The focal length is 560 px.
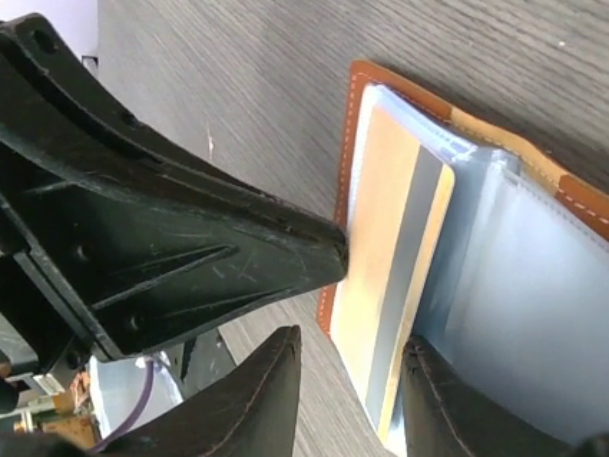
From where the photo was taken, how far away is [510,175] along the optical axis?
0.397ft

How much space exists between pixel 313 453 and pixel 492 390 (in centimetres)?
14.3

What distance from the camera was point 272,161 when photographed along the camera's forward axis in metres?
0.253

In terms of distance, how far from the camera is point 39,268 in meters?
0.169

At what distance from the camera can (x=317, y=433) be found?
0.240 metres

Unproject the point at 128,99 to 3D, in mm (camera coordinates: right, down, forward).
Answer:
(-144, -106, 488)

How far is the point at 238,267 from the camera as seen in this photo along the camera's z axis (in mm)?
181

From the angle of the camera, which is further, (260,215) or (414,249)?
(260,215)

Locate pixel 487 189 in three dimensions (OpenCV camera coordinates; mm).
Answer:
(42, -9, 126)

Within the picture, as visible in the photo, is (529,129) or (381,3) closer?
(529,129)

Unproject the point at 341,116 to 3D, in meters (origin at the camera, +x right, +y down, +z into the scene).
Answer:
(0.013, -0.039, 0.200)

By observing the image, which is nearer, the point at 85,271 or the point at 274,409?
the point at 274,409

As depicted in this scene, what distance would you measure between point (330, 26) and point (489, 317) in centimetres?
12.4

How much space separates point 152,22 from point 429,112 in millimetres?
303

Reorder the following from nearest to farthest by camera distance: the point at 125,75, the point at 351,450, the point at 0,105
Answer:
the point at 0,105 < the point at 351,450 < the point at 125,75

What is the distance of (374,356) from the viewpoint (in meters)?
0.165

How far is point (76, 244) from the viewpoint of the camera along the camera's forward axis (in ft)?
0.573

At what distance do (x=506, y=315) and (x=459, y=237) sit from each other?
0.90 inches

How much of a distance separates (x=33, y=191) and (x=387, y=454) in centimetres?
14.1

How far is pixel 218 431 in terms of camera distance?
0.079 meters

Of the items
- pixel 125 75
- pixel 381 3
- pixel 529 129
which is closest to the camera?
pixel 529 129

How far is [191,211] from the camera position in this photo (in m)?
0.168

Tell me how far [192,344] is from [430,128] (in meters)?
0.283
